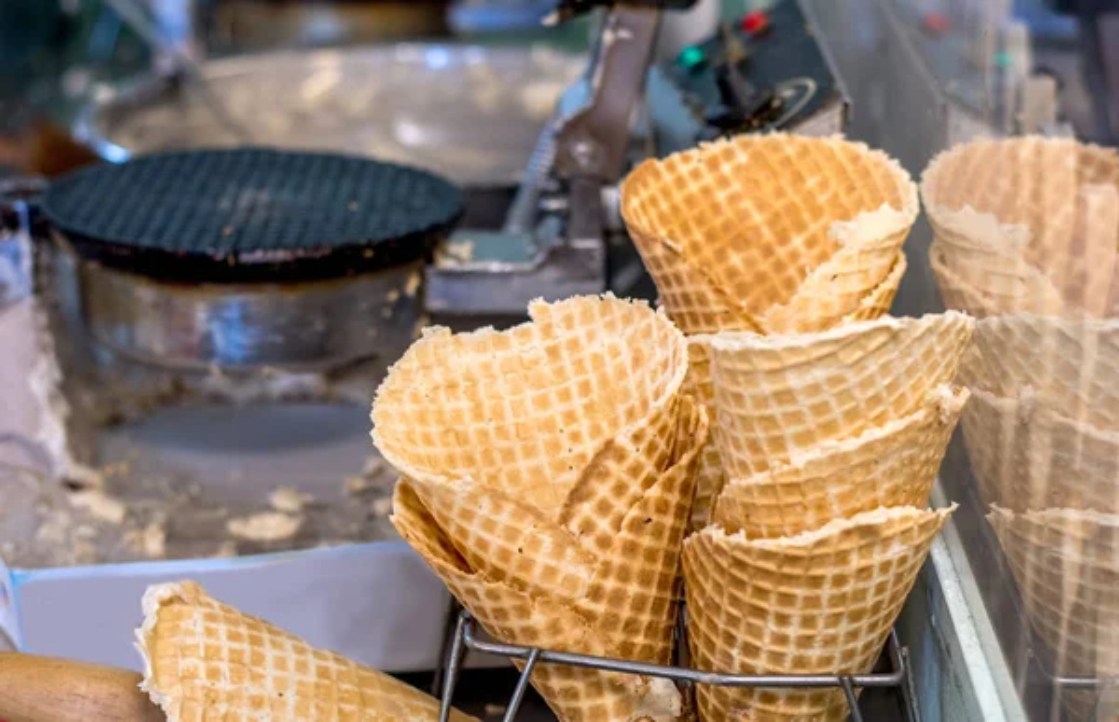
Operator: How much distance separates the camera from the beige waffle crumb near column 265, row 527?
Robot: 786 millimeters
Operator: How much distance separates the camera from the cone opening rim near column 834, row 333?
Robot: 518 millimeters
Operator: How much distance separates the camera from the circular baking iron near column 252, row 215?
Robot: 815 millimeters
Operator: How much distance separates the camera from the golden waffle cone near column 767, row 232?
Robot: 638 millimeters
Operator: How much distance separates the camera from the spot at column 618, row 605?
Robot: 557 millimeters
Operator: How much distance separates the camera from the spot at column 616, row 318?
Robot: 578 millimeters
